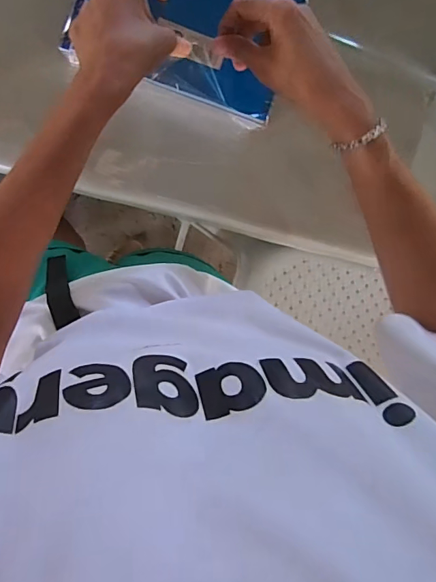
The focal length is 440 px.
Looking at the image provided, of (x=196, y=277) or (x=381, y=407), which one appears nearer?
(x=381, y=407)

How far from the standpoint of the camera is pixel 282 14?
321 millimetres

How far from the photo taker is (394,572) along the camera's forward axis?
7.82 inches

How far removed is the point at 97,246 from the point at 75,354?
95.1 centimetres

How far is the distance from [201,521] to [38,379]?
120mm

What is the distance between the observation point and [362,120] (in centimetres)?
33.4

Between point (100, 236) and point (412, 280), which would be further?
point (100, 236)

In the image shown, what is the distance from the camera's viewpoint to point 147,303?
0.393 metres

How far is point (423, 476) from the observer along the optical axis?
0.779 feet

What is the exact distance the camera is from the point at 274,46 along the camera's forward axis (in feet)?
1.111

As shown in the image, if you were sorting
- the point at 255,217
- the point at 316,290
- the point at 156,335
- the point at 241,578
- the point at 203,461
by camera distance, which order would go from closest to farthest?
the point at 241,578 < the point at 203,461 < the point at 156,335 < the point at 255,217 < the point at 316,290

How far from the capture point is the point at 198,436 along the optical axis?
0.775 ft

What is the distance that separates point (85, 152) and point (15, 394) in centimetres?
17.3

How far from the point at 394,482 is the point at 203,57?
36.0 centimetres

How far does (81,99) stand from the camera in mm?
292

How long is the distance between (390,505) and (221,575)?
0.085 metres

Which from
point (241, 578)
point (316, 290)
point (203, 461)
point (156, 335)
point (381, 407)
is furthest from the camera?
point (316, 290)

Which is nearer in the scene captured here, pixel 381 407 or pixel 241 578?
pixel 241 578

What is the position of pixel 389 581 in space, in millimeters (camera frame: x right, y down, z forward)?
(62, 106, 195)

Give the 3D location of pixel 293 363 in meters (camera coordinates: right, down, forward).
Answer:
(0.044, 0.041, 0.285)

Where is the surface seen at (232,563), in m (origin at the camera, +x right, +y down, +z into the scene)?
(0.004, 0.101, 0.188)

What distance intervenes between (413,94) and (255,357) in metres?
0.411

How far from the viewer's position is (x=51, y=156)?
290mm
